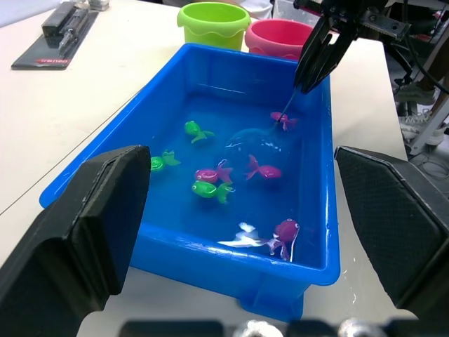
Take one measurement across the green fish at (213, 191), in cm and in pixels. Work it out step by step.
True size ~ 3.2 cm
Endpoints: (192, 190), (227, 193)
Size in pixels = sqrt((227 - 192)**2 + (193 - 190)**2) = 35 px
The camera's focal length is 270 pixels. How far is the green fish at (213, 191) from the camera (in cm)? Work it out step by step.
Distance from the camera = focal length * true size / size in pixels = 270 * 3.2 / 35 = 24.7 cm
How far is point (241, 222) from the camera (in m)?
0.238
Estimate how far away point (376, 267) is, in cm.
7.5
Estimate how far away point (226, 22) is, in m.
0.386
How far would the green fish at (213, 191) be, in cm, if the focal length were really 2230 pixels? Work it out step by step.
Distance from the camera = focal length * true size / size in pixels = 2230 * 3.2 / 35 = 203.9 cm
